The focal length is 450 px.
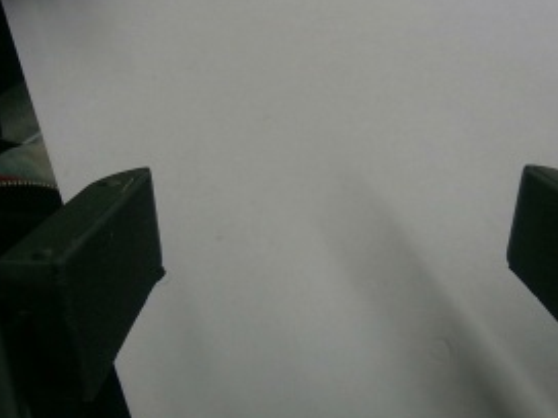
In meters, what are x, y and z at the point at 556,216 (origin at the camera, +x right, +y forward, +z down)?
(0.054, 0.083, 0.001)

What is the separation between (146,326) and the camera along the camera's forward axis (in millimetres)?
173

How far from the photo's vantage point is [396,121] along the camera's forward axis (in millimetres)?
181

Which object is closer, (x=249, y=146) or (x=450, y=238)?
(x=450, y=238)

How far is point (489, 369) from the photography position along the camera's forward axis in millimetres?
129

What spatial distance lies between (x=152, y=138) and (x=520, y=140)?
16.4 cm

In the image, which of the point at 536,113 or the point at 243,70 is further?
the point at 243,70

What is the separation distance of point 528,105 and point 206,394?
6.27 inches

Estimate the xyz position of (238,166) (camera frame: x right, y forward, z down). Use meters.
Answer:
(-0.017, 0.196, -0.018)

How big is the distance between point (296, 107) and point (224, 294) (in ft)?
0.294

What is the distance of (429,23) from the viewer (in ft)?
0.662

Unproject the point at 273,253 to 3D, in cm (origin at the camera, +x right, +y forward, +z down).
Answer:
(-0.2, 17.1, 1.7)

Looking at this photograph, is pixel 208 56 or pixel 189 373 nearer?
pixel 189 373

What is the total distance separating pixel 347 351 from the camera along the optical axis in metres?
0.145

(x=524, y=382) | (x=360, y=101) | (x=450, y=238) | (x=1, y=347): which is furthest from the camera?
(x=360, y=101)

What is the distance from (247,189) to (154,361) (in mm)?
75

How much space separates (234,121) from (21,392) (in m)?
0.168

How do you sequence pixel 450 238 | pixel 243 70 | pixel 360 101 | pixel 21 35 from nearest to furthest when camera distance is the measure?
pixel 450 238 → pixel 360 101 → pixel 243 70 → pixel 21 35

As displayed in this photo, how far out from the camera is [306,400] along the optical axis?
5.59 inches

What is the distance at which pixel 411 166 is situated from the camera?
0.556 ft

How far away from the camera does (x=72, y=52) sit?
0.280 m

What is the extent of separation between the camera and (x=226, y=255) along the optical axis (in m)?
0.177

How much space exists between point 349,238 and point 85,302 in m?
0.109
